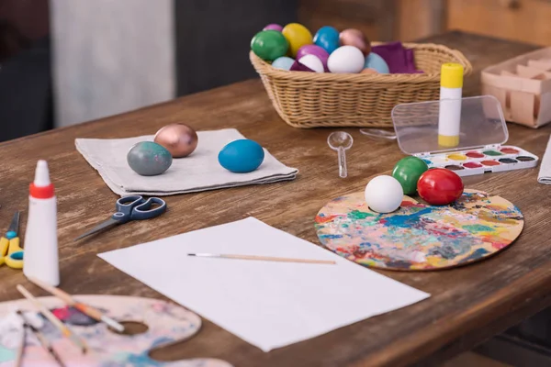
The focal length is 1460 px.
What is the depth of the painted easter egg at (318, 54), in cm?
215.8
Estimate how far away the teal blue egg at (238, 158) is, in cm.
190.3
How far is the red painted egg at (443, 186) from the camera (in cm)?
179.6
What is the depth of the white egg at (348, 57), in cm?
212.1
